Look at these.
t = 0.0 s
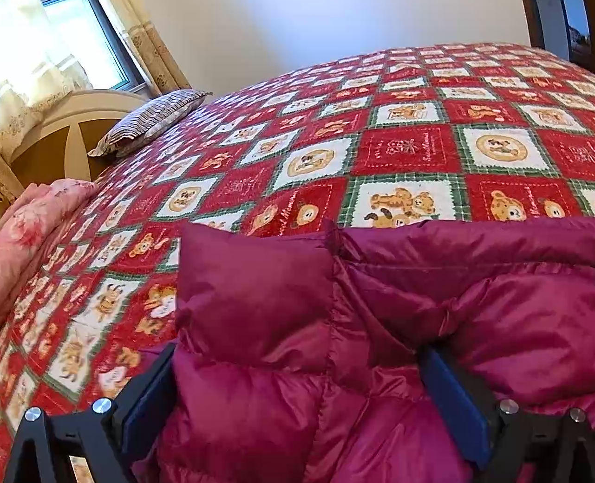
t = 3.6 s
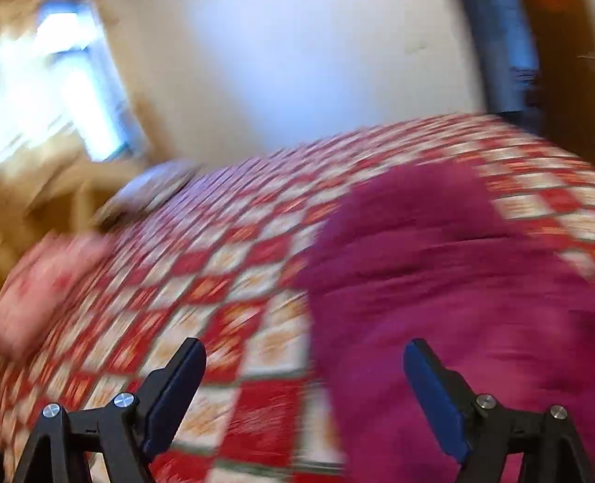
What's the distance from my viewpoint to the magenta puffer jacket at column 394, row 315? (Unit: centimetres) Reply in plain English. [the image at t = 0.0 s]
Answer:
The range from the camera to the magenta puffer jacket at column 394, row 315 is 9.7cm.
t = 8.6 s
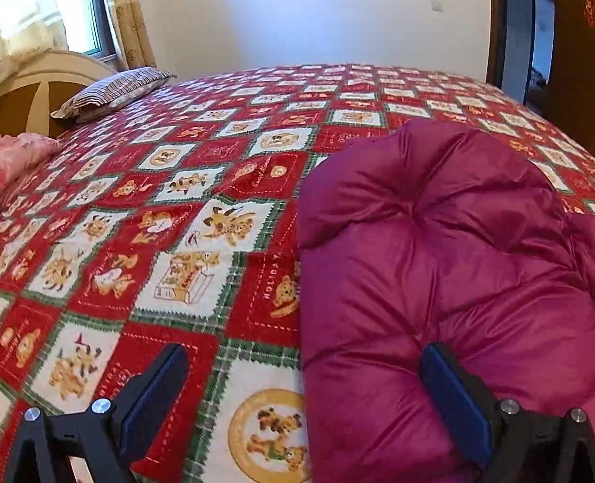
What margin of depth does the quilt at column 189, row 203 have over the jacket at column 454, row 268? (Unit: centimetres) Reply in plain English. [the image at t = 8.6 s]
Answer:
The range offset of the quilt at column 189, row 203 beyond the jacket at column 454, row 268 is 17.9cm.
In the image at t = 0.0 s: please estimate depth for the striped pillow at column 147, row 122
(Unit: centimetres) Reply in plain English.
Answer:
Along the camera's viewing axis, the striped pillow at column 147, row 122 is 105.5cm out.
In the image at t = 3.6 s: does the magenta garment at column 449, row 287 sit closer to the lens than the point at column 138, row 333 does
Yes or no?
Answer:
Yes.
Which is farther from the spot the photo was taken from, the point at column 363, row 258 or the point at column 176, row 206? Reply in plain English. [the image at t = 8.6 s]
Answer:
For the point at column 363, row 258 versus the point at column 176, row 206, the deeper object is the point at column 176, row 206.
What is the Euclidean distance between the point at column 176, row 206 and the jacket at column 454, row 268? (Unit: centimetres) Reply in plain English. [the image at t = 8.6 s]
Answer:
The distance of the point at column 176, row 206 from the jacket at column 454, row 268 is about 27.1cm.
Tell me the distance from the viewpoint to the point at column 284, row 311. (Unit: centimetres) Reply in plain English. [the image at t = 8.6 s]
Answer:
The point at column 284, row 311 sits 17.8cm from the camera.
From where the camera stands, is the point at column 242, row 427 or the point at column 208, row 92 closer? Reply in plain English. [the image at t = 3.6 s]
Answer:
Of the point at column 242, row 427 and the point at column 208, row 92, nearest the camera position is the point at column 242, row 427.
